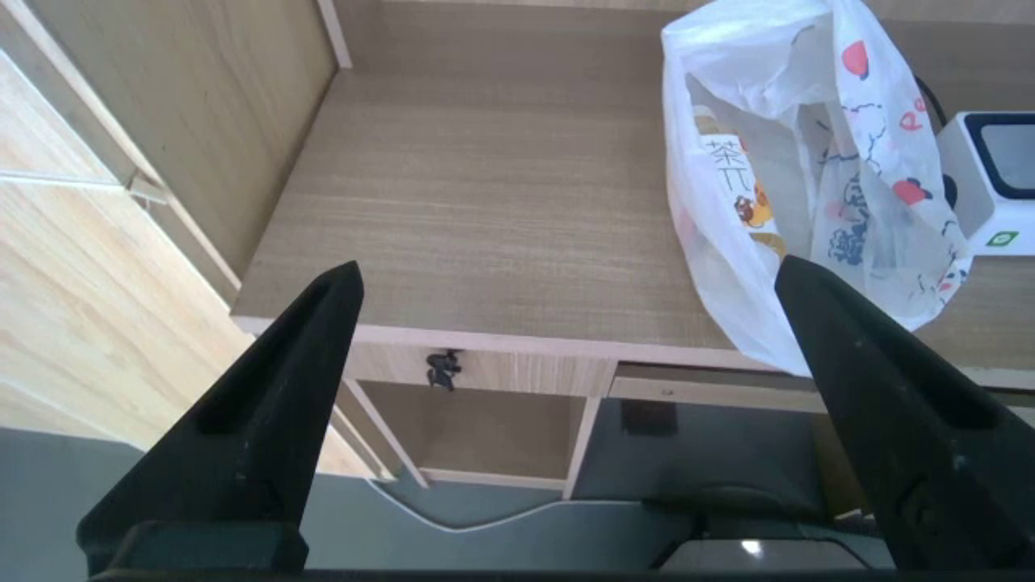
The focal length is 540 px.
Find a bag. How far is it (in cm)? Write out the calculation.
Location: (841, 193)
Edge pixels: (671, 217), (933, 130)
Size in the image = √((933 − 671)² + (217 − 130)²) = 276 px
Physical size ≈ 22.8 cm
Depth = focal length × physical size ÷ size in the image = 540 × 22.8 ÷ 276 = 44.6 cm
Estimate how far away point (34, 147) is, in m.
0.325
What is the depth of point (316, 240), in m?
0.463
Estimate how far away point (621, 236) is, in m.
0.469
